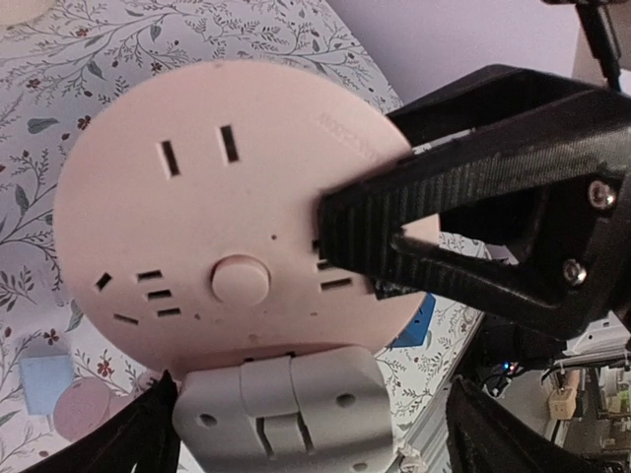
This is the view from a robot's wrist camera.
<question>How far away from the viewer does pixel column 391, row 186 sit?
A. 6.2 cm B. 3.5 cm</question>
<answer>A.</answer>
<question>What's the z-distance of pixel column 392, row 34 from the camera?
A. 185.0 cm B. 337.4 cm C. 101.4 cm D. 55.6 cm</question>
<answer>D.</answer>
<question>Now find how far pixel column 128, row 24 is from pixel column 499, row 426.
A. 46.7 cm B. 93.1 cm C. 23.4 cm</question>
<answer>A.</answer>
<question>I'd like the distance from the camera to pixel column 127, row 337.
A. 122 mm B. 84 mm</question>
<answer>B.</answer>
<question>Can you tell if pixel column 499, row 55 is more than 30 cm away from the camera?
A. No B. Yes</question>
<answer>B.</answer>
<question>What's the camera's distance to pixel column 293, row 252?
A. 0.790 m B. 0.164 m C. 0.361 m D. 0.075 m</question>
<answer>D.</answer>
